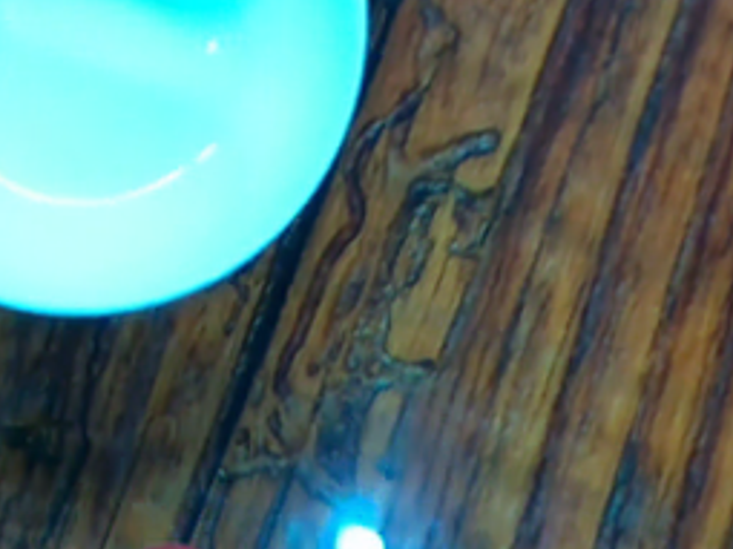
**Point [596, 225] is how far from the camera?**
Roughly 44.9 cm from the viewpoint.

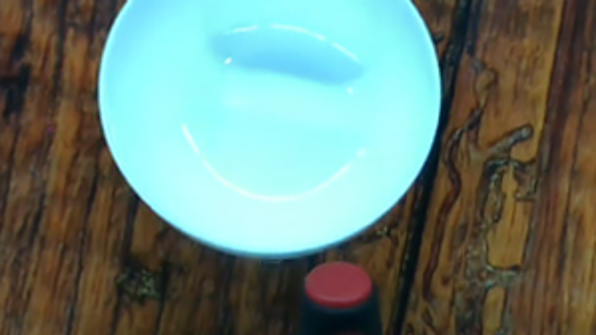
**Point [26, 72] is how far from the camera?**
Roughly 48.7 cm from the viewpoint.

